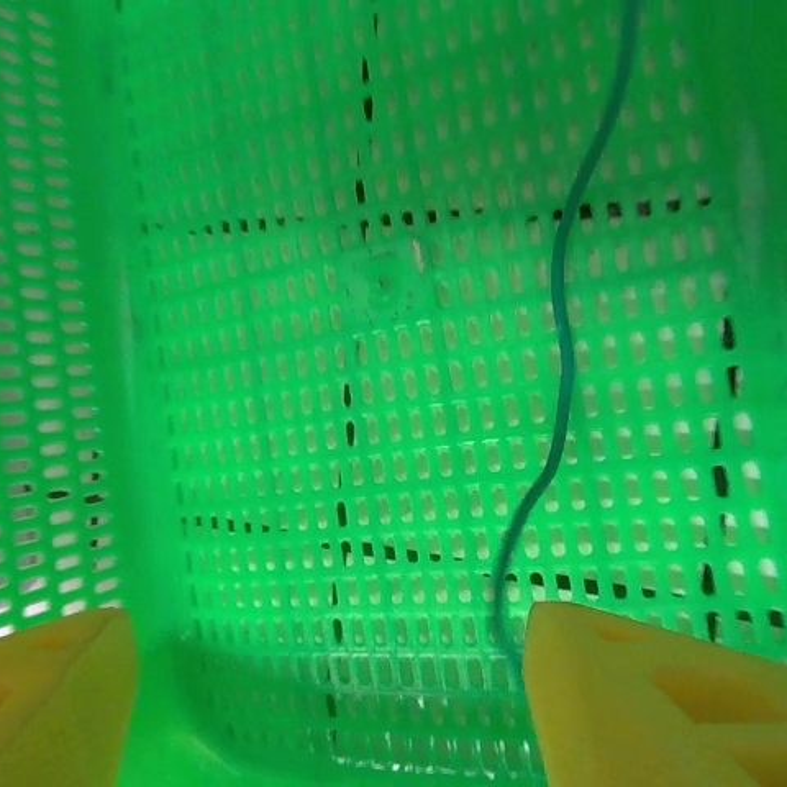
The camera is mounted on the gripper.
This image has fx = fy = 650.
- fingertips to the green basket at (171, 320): 6 in
